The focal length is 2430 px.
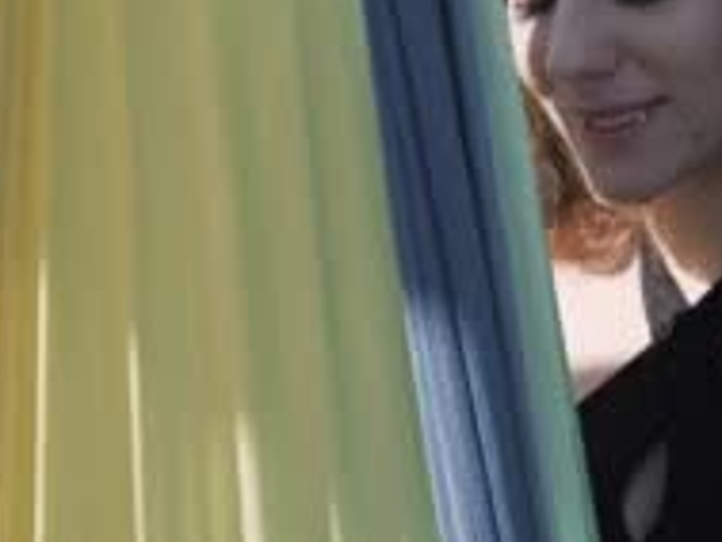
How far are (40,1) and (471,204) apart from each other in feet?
0.80

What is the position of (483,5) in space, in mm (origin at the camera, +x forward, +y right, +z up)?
(1230, 61, 135)

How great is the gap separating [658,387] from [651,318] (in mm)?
161

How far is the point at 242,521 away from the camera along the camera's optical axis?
4.16ft

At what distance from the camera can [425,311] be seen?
1.24 m

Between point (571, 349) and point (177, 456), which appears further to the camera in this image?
point (571, 349)

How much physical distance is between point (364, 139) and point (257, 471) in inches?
7.0

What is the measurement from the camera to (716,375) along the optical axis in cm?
131

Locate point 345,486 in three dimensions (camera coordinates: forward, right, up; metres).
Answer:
(1.25, -0.01, -0.11)

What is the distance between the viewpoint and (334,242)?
1.26 m

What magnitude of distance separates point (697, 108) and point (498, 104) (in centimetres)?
16

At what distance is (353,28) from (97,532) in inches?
11.5

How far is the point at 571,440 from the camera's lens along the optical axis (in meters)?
1.22

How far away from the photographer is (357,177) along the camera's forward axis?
49.4 inches

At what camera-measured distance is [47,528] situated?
1.28 metres

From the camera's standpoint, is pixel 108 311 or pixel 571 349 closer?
pixel 108 311

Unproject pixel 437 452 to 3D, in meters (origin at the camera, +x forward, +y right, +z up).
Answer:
(1.24, 0.04, -0.09)

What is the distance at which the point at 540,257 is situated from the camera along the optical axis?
123cm

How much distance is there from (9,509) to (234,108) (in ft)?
0.77

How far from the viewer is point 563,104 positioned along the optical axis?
52.8 inches
